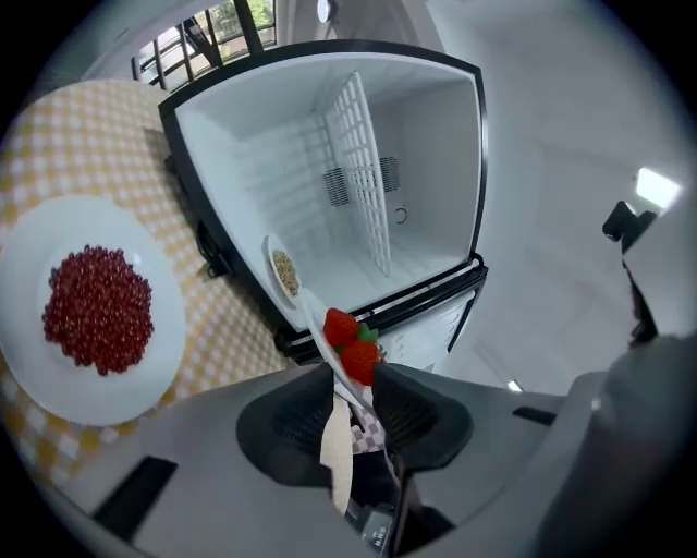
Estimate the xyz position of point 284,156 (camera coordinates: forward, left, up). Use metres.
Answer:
(0.296, 0.143, 0.272)

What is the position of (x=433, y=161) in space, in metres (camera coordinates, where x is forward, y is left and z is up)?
(0.302, -0.189, 0.269)

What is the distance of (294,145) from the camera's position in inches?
11.40

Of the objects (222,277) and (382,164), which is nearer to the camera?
(222,277)

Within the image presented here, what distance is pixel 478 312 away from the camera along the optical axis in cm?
236.6

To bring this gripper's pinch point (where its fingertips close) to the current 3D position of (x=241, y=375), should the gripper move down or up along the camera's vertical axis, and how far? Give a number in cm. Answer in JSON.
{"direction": "down", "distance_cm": 6.7}

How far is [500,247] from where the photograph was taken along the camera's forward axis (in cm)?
167.0

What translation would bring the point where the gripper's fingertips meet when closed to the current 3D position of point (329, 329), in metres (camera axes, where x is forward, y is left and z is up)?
(0.022, 0.025, 0.013)

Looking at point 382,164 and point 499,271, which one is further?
point 499,271

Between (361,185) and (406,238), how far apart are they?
0.721 ft

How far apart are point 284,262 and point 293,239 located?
0.138 meters

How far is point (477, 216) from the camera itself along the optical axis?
0.281 metres

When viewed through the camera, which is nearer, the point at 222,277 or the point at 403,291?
the point at 222,277

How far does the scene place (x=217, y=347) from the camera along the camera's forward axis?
15.4cm

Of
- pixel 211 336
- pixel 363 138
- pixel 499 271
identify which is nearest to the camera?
pixel 211 336

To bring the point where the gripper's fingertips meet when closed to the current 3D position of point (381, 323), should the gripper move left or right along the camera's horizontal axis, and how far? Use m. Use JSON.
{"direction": "right", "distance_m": 0.051}

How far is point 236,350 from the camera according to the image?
0.185 metres

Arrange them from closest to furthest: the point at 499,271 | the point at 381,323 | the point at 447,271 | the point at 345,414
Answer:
1. the point at 381,323
2. the point at 447,271
3. the point at 345,414
4. the point at 499,271

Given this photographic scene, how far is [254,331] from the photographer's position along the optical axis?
24.4cm

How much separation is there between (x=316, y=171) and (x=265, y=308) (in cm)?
31.8

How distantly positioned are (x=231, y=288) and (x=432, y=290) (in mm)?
370

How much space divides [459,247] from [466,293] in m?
0.110

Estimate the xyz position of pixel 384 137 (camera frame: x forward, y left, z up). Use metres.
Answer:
(0.327, -0.086, 0.352)

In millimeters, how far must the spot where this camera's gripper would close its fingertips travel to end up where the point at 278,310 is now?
203

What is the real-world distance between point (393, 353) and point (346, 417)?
328 mm

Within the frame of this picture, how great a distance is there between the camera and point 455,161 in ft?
0.833

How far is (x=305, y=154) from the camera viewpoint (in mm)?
308
